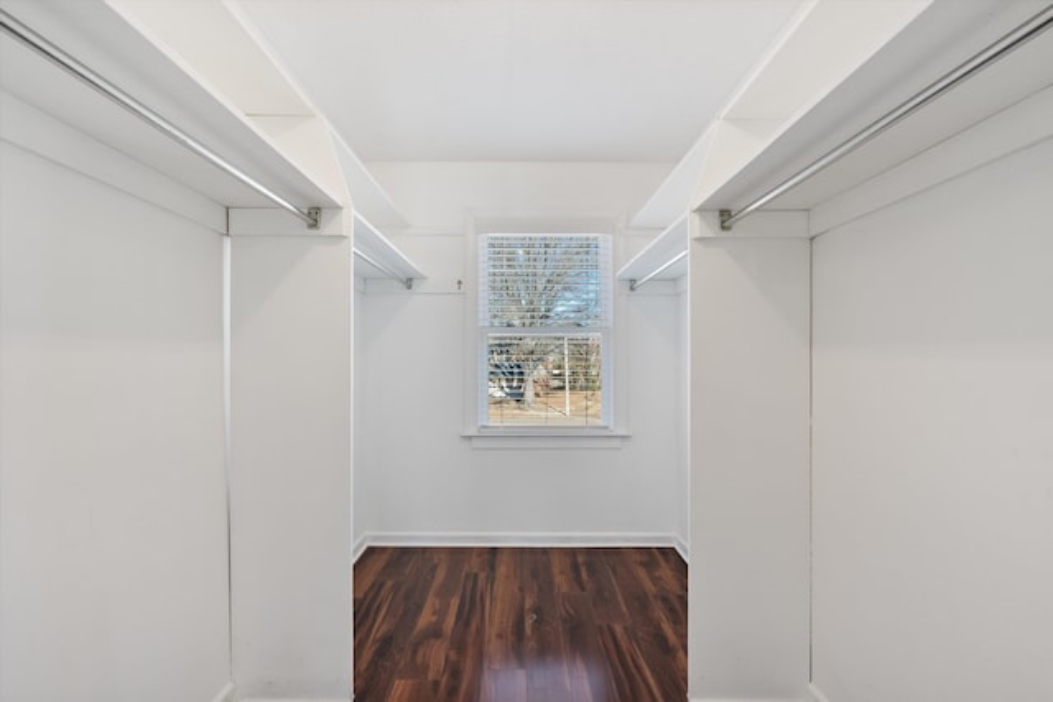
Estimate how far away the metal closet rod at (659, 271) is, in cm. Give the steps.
Endpoints: (628, 288), (687, 250)
Real span ≈ 41.3 cm
Apparent span = sqrt((687 - 628)^2 + (288 - 250)^2) = 70 px
Focal length ≈ 470 px
Depth = focal length * real span / apparent span = 470 * 41.3 / 70 = 277.3 cm
